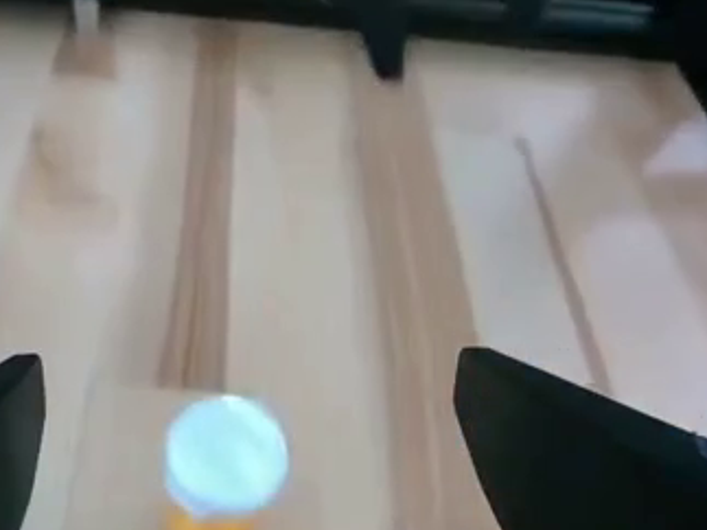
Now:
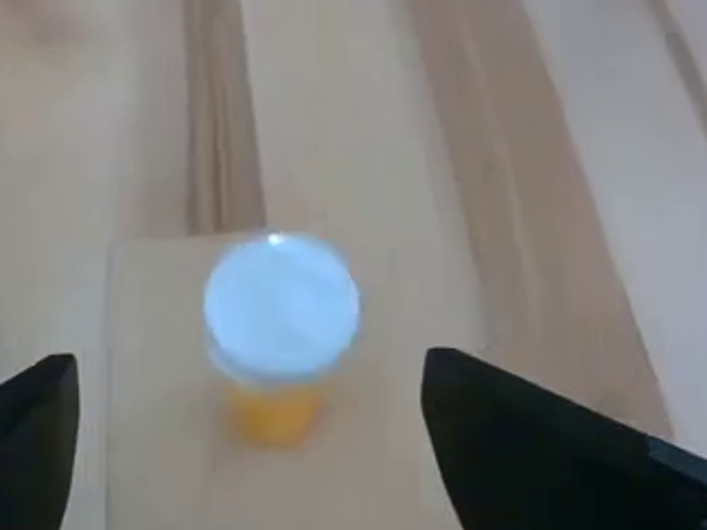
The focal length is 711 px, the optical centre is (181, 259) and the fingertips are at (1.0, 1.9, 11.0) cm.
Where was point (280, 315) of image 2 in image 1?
[227, 457]
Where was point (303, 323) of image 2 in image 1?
[245, 467]
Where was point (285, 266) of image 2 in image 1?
[236, 421]
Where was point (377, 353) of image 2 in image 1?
[300, 509]
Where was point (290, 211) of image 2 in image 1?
[245, 382]
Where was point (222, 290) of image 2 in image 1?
[181, 433]
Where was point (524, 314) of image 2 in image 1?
[429, 494]
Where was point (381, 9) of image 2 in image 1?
[344, 230]
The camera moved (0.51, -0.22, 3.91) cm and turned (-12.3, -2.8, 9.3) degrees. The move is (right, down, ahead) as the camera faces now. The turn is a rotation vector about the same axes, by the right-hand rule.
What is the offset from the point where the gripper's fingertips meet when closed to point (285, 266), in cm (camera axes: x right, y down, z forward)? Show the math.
Same point in image 1: (236, 421)
Lens distortion: small, but the shift is too small to rely on once the turn is undone
Depth by eye ≈ 12.4 cm
Right of the camera = (x - centre x) * depth / focal length = (285 - 181) * 12.4 / 711 = 1.8 cm
Down from the camera = (y - centre y) * depth / focal length = (266 - 259) * 12.4 / 711 = 0.1 cm
From the fingertips = (right, down, depth) - fingertips = (1.8, 0.1, 12.4) - (1.0, 1.9, 11.0) = (0.8, -1.8, 1.4) cm
Would closing now pinch that exact spot? no
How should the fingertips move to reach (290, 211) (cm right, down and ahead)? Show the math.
Same point in image 1: (245, 382)
Lens distortion: small
With the camera's turn undone = (245, 382) rotated by (12.3, 2.8, -9.3) degrees = (286, 214)
Parallax in x = 286 - 290 = -4 px, too small to triangulate
Depth by eye ≈ 19.9 cm
Right of the camera = (x - centre x) * depth / focal length = (290 - 181) * 19.9 / 711 = 3.1 cm
Down from the camera = (y - centre y) * depth / focal length = (211 - 259) * 19.9 / 711 = -1.3 cm
From the fingertips = (right, down, depth) - fingertips = (3.1, -1.3, 19.9) - (1.0, 1.9, 11.0) = (2.1, -3.2, 8.9) cm
Would closing now pinch that exact spot? no
